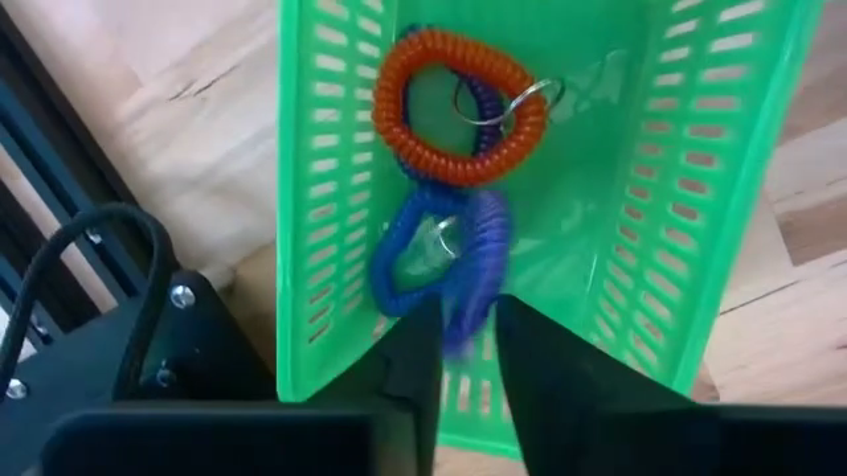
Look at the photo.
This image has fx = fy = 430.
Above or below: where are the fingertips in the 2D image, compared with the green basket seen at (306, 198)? below
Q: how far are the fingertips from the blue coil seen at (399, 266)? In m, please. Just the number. 0.062
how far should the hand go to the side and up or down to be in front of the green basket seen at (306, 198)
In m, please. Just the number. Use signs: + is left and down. [0.043, -0.026]
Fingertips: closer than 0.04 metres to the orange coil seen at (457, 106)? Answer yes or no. no
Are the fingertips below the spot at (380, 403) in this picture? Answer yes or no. no
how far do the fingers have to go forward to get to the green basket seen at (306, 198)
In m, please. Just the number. 0.018
